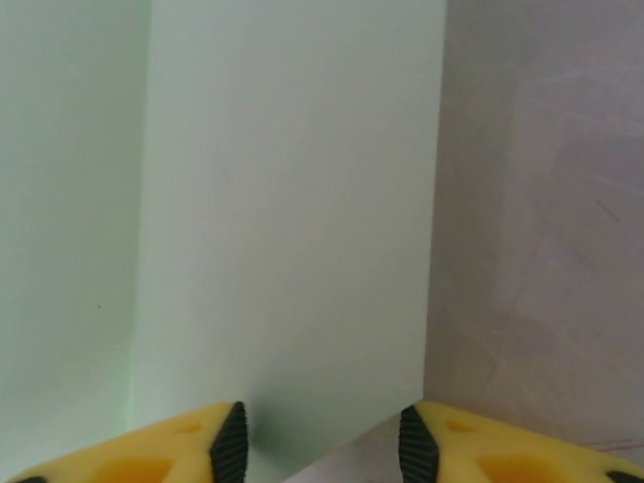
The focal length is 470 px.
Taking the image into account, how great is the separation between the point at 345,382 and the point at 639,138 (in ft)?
0.225

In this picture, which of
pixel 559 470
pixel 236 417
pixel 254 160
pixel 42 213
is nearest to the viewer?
pixel 559 470

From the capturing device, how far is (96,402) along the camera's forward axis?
133 mm

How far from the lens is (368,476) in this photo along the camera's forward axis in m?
0.100

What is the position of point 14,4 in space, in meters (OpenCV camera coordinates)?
(-0.079, -0.061, 0.121)

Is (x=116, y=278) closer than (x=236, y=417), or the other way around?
(x=236, y=417)

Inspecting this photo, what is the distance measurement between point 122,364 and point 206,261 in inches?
1.75

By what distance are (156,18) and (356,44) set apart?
0.057 meters

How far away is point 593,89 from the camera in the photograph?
7.5 centimetres

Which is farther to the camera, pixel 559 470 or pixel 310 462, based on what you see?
pixel 310 462

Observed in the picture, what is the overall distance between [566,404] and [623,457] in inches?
0.44

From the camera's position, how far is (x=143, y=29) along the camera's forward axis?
11.8cm

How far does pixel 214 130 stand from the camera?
11.1cm

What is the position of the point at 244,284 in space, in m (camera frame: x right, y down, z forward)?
(-0.018, 0.010, 0.109)

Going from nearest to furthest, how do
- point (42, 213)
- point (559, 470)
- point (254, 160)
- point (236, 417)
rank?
point (559, 470) < point (236, 417) < point (254, 160) < point (42, 213)

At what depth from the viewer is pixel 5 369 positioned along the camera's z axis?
132 mm

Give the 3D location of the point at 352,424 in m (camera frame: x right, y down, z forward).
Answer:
(0.007, 0.039, 0.099)

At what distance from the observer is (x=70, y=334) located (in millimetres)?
130

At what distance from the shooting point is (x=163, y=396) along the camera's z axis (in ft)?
0.411

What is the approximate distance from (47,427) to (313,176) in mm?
109

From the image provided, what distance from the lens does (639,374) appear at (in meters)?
0.074

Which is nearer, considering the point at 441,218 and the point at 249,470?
the point at 441,218

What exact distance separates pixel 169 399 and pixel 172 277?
0.109 ft
